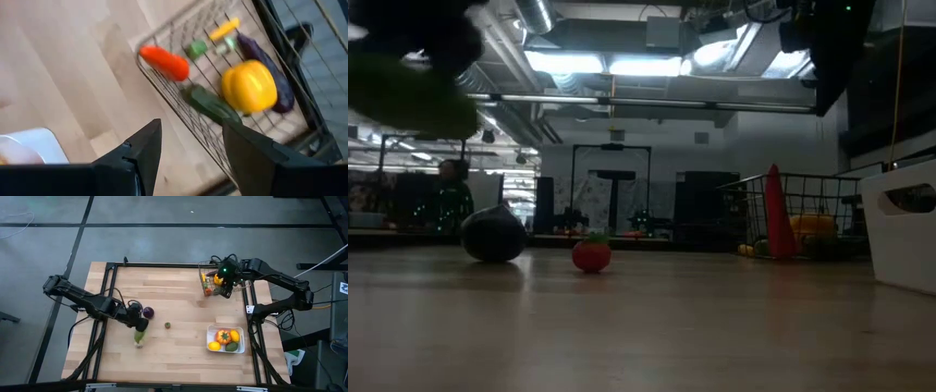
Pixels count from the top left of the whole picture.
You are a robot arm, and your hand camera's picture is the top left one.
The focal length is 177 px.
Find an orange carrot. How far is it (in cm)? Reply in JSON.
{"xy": [164, 61], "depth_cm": 21.1}
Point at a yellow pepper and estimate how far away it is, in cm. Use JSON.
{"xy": [249, 86], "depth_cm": 26.2}
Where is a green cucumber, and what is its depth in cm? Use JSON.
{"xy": [209, 103], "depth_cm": 30.0}
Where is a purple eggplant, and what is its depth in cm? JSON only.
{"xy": [281, 87], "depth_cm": 29.8}
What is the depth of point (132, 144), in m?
0.071
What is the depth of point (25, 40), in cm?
28.7
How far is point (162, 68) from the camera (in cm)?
22.2
